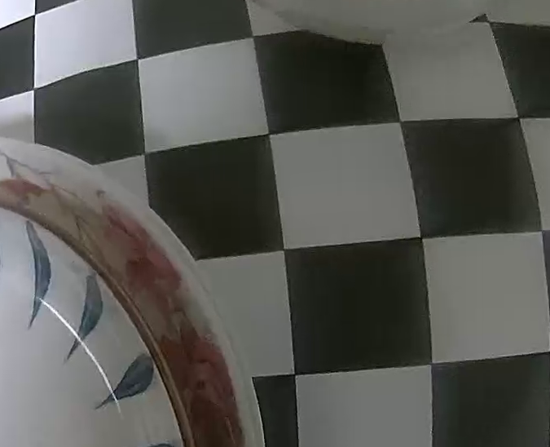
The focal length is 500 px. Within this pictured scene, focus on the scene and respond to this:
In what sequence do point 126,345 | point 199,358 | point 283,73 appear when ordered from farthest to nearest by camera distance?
1. point 283,73
2. point 126,345
3. point 199,358

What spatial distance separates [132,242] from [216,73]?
7.6 centimetres

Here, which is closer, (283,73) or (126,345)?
(126,345)

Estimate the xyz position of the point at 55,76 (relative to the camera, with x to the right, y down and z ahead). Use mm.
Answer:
(-78, -59, 170)

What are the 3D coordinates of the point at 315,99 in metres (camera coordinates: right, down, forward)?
(0.014, -0.040, 0.158)

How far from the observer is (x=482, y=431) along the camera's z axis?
136mm

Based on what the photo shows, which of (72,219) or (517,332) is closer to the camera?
(72,219)

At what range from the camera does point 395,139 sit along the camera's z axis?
0.503 ft

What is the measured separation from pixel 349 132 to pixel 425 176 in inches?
1.05

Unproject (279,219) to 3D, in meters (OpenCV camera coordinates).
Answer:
(0.002, -0.001, 0.152)

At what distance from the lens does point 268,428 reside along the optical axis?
0.467 feet

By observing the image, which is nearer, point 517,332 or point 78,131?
point 517,332

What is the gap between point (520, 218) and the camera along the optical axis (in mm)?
146

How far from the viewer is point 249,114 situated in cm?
15.9

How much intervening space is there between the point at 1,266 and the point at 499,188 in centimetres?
15.6

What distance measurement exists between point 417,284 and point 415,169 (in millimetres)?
35

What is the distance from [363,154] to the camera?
0.153m

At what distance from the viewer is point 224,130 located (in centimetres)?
15.9

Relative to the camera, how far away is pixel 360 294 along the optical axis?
0.147 meters

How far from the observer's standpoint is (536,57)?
0.504 ft

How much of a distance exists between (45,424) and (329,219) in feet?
0.353

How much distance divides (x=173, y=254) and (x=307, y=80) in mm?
79

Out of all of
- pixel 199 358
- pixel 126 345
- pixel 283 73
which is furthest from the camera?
pixel 283 73
